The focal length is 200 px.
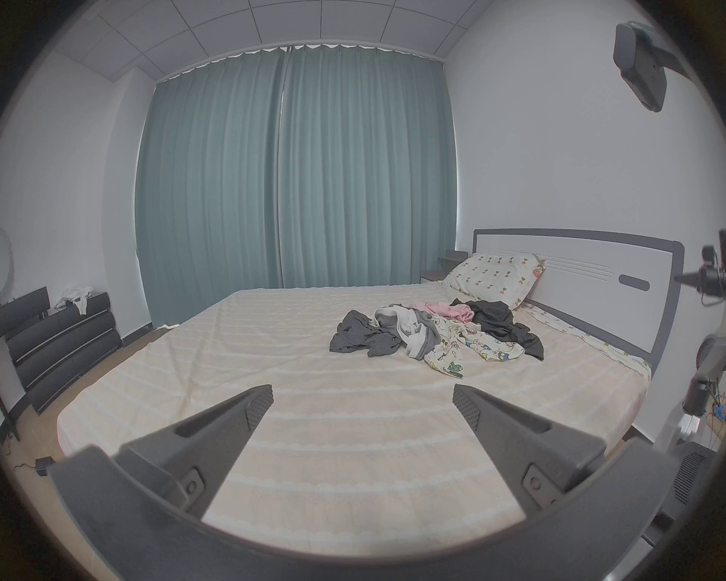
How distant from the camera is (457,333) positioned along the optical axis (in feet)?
2.147

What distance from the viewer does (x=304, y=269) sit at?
1653mm

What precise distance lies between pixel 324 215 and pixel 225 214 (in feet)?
2.864

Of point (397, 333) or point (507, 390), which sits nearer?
point (507, 390)

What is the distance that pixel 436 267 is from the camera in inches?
76.54

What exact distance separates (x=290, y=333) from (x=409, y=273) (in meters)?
1.346

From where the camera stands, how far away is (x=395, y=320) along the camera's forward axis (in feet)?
2.156

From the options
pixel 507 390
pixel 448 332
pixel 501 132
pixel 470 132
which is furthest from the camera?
pixel 470 132

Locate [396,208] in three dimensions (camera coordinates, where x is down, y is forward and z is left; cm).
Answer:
(-72.5, 165.6, -30.4)

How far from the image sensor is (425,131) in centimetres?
151.2

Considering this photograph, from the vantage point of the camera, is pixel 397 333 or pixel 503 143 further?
pixel 503 143

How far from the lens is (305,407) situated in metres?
0.379

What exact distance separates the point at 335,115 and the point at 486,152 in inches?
51.40

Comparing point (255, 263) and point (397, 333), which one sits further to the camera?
point (255, 263)

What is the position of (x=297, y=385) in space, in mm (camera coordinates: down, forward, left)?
(239, 448, 161)

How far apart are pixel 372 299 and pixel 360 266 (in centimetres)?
63.4

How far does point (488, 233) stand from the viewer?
133.9 centimetres

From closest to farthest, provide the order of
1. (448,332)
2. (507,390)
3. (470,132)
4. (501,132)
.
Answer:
(507,390) → (448,332) → (501,132) → (470,132)

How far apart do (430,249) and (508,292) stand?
3.500 feet

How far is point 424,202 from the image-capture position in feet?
5.680

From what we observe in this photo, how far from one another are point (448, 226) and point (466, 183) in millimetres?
456

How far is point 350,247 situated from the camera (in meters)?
1.678

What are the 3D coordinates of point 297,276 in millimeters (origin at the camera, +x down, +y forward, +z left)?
(-116, 1655, 568)
